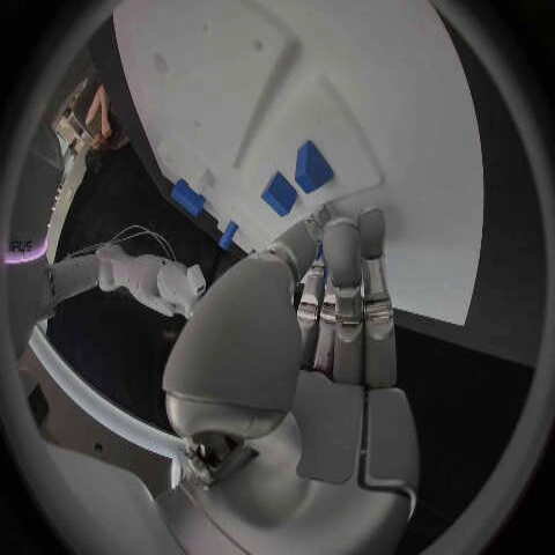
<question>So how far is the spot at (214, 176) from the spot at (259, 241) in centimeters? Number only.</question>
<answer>10.8</answer>
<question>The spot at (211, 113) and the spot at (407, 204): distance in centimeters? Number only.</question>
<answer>13.8</answer>
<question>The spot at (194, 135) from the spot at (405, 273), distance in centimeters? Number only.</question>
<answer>22.2</answer>
